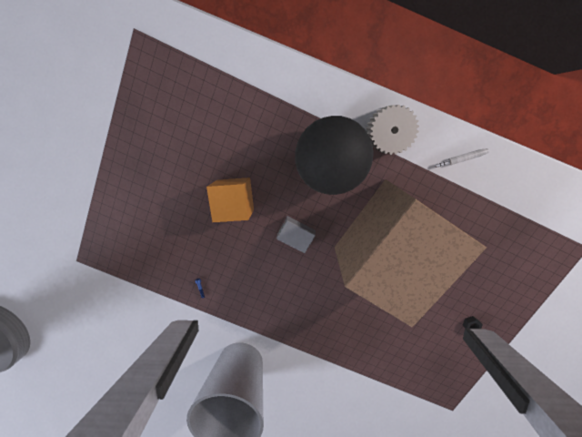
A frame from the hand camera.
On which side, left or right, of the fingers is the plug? Right.
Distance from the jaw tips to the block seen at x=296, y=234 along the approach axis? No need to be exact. 8 inches.
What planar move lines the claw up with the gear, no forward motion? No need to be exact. Right: 3 inches and up: 3 inches.
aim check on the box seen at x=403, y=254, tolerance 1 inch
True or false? False.
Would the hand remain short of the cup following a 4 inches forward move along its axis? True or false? True.
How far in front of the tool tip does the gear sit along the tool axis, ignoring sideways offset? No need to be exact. 7 inches.
